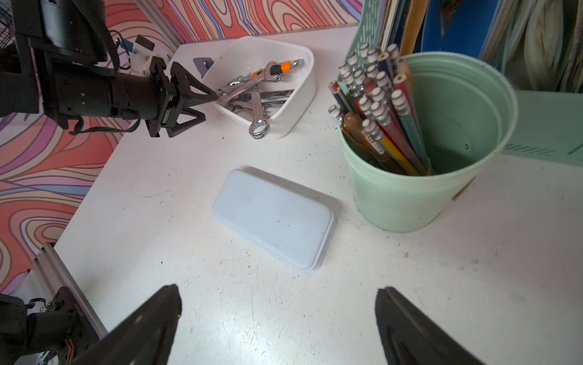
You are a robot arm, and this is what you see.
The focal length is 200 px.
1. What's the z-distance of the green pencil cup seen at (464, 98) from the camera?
About 16.4 cm
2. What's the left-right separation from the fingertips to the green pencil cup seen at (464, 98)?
Right 14.5 cm
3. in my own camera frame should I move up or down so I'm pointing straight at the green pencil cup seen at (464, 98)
Up
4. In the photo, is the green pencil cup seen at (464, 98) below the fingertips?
No
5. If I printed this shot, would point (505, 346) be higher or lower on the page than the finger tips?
Lower
